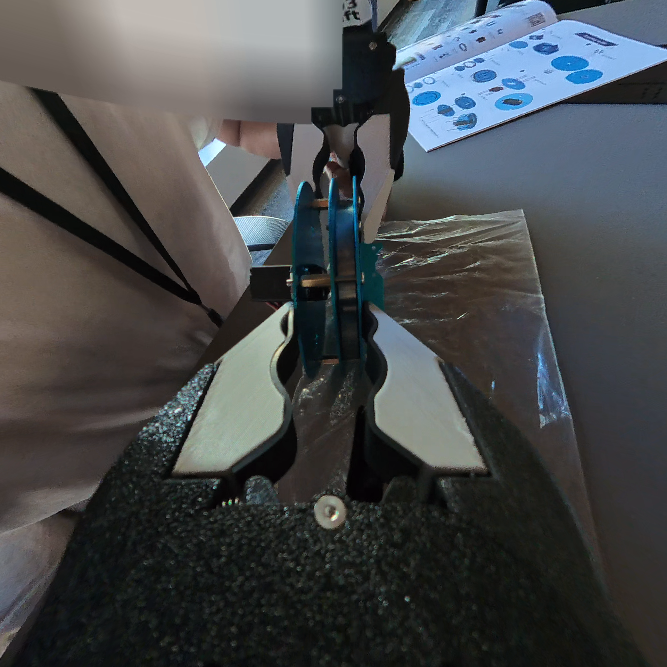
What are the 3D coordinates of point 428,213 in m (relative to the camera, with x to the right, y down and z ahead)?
(0.097, -0.123, 0.286)

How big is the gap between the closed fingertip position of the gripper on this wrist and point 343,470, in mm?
106

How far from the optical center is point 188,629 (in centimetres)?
3.9

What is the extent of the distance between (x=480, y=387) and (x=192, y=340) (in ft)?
0.923

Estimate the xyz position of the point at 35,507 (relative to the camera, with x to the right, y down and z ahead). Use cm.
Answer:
(-24.6, 14.4, 23.1)

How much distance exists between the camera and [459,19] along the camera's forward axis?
2.658 m

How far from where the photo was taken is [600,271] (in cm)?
20.5

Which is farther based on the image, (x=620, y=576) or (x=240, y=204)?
(x=240, y=204)

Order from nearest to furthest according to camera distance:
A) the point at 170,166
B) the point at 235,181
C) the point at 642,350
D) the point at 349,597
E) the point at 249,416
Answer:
1. the point at 349,597
2. the point at 249,416
3. the point at 642,350
4. the point at 170,166
5. the point at 235,181

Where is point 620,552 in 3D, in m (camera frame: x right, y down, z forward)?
(0.134, 0.102, 0.131)

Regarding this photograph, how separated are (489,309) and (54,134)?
1.070 ft

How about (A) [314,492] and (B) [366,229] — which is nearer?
(A) [314,492]

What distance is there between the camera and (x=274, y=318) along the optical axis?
11.7 centimetres

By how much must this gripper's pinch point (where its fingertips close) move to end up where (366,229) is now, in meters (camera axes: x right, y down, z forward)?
(0.024, -0.059, 0.047)

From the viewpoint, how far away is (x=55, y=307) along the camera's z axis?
0.200 m

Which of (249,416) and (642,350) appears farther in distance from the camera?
(642,350)

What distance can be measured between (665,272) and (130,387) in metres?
0.433

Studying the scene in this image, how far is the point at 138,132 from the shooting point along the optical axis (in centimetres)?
23.4

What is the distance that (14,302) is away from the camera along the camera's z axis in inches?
7.18

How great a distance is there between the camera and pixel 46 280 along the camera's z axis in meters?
0.194

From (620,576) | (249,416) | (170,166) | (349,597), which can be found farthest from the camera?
(170,166)

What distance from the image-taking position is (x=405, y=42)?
2716 mm

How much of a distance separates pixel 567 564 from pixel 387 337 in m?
0.072

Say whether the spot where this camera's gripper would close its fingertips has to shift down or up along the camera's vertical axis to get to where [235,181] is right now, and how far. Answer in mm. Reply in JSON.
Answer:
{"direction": "up", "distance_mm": 969}

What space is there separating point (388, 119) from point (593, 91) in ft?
1.012

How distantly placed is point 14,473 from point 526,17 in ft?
2.754

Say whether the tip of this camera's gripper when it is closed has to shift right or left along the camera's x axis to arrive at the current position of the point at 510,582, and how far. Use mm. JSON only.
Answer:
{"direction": "right", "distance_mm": 28}
